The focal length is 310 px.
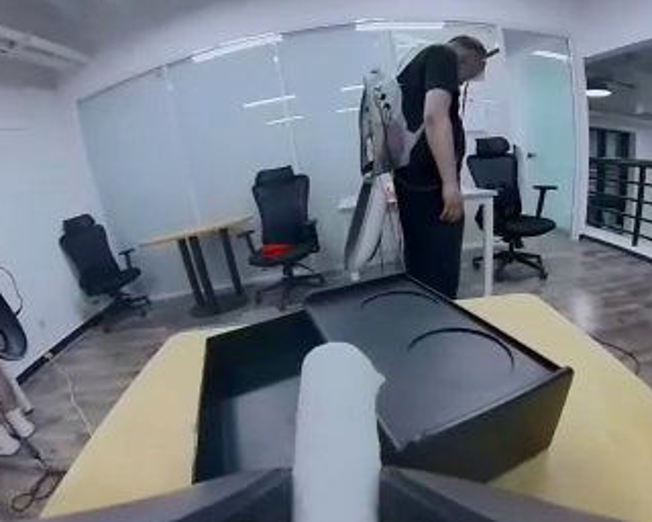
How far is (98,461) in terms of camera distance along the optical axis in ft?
0.731

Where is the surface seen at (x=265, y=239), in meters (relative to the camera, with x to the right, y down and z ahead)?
(-0.522, -0.193, 2.702)

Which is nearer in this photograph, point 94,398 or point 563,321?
point 563,321

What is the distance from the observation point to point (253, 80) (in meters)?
2.785

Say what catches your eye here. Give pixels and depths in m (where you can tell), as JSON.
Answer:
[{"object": "white roll", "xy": [333, 508]}, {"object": "box", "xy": [455, 390], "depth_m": 0.176}]

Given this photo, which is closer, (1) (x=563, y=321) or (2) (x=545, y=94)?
(1) (x=563, y=321)

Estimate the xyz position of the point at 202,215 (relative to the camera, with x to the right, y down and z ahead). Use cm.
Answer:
(-124.6, -48.9, 307.9)

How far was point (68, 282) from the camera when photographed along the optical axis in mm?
2645

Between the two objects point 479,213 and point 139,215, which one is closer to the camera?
point 479,213

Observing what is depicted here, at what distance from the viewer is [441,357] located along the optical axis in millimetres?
212

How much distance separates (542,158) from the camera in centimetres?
301.7

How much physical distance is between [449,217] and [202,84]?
2790mm

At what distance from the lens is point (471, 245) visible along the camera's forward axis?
3028mm

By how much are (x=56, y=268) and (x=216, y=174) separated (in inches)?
72.57

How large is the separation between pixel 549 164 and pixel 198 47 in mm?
3805

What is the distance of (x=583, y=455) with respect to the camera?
16.3 centimetres

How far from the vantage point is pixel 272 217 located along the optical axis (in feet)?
8.793

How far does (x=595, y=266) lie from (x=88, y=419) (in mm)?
4015
